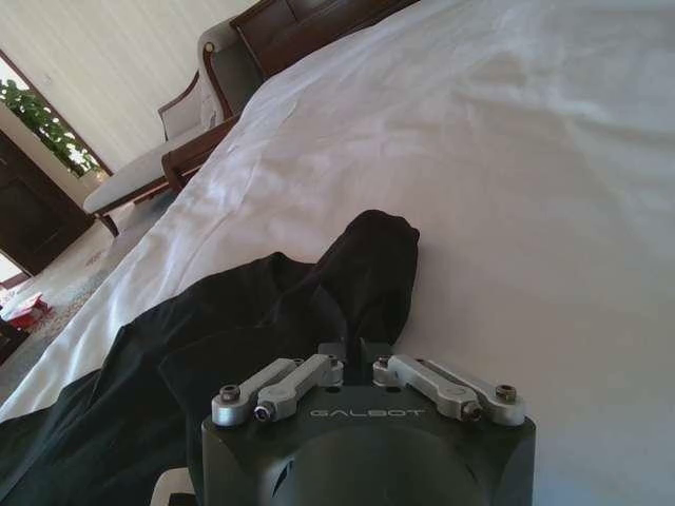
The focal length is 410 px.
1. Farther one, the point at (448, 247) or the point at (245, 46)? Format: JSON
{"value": "point at (245, 46)"}
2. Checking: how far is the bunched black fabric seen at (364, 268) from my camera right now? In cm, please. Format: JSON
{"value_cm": 27.3}
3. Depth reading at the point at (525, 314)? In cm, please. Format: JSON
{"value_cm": 23.5}
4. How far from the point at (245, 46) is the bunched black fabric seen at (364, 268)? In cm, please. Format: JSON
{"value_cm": 314.3}
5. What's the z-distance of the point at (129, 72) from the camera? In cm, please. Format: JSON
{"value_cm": 342.1}
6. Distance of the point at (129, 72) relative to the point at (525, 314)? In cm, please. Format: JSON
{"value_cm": 398.5}
